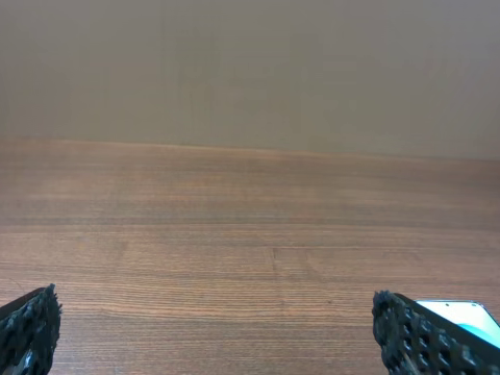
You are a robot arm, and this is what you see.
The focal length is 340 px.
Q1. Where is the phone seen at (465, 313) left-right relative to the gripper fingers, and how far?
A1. 22.4 cm to the right

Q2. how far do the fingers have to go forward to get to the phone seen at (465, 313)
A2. roughly 15.7 cm

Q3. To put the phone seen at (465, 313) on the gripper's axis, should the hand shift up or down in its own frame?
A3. down

